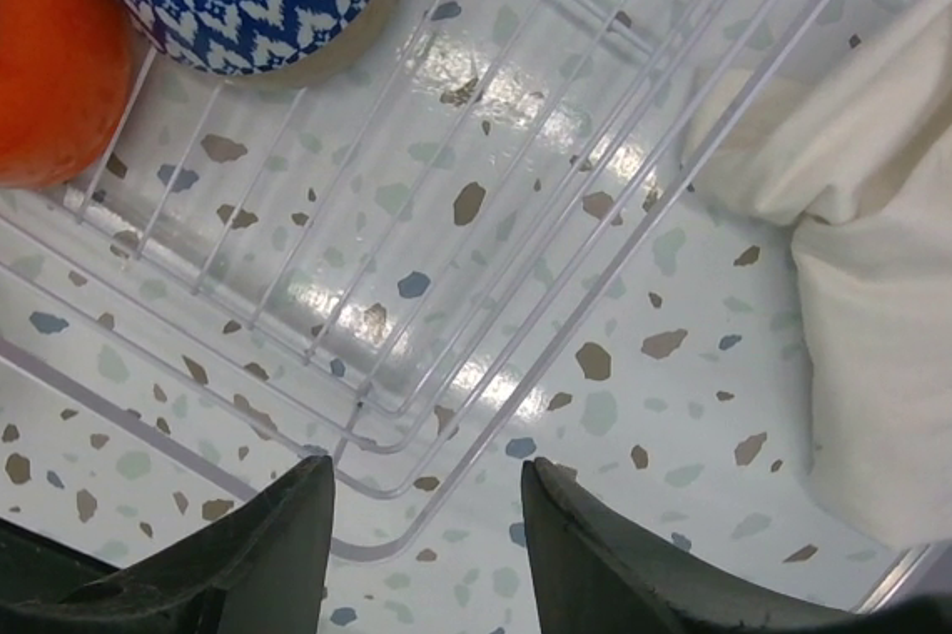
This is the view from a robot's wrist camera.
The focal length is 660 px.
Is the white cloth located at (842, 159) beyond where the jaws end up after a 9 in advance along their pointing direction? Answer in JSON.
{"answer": false}
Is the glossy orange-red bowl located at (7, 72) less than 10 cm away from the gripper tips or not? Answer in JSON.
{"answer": false}
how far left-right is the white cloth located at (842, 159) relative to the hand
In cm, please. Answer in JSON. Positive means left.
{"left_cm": -15.0}
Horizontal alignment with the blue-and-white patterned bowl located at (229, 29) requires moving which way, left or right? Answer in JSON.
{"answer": "left"}
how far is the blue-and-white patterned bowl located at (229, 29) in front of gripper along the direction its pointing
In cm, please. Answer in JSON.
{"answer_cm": 14.6}
